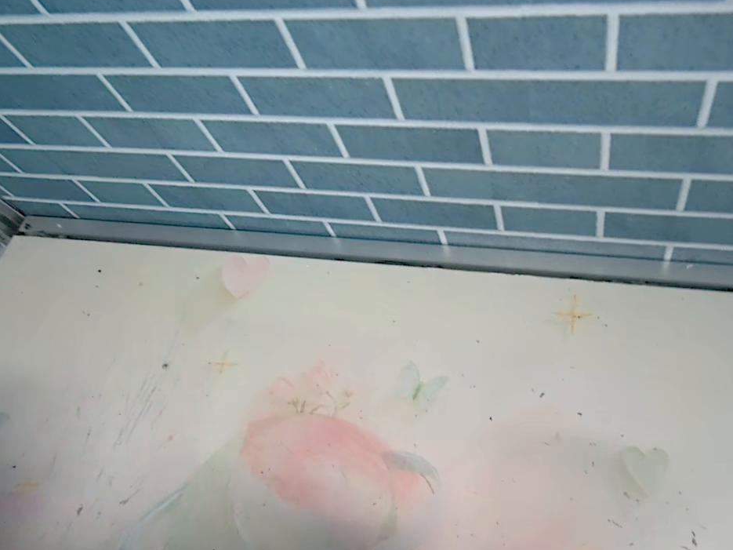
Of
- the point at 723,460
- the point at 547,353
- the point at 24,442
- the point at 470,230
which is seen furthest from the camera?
the point at 24,442

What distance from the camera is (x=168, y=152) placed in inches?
22.38

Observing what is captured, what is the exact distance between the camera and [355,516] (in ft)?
1.37

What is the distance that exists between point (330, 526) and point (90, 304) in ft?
1.19

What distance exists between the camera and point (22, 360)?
622mm

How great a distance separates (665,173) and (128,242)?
1.897 feet

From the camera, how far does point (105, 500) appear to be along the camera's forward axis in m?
0.50

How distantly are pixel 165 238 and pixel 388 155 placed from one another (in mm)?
311

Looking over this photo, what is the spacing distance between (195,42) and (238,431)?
0.945 ft

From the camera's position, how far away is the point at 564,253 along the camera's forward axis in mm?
489

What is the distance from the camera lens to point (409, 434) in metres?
0.44

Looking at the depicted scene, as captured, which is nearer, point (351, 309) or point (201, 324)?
point (351, 309)

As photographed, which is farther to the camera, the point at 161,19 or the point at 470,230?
the point at 470,230

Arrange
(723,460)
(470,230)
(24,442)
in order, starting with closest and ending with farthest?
(723,460)
(470,230)
(24,442)

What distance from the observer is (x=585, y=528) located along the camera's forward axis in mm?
350

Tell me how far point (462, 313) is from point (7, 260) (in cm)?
53.6

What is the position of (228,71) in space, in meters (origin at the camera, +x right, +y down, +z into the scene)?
(-0.096, -0.138, 0.454)

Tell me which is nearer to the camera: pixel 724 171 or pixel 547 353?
pixel 724 171

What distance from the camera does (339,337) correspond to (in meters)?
0.51

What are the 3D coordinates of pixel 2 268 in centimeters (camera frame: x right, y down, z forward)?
(-39.4, 0.2, 70.7)

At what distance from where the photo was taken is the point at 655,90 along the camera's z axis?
0.33 meters

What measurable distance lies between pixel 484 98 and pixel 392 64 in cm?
6.7

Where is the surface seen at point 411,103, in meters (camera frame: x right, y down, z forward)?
(0.038, -0.116, 0.413)
